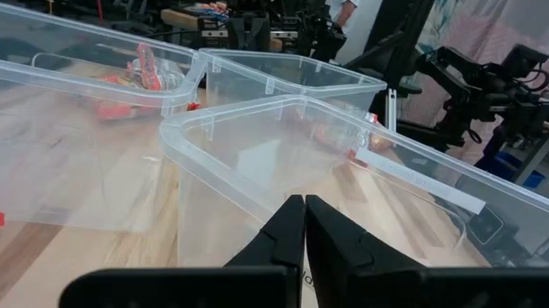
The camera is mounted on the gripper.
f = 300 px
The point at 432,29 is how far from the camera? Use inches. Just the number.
111.6
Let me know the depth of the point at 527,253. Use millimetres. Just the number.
258
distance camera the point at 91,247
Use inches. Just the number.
10.4
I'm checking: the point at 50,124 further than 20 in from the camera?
No.
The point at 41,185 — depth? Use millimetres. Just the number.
246
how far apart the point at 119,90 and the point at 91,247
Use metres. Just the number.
0.153
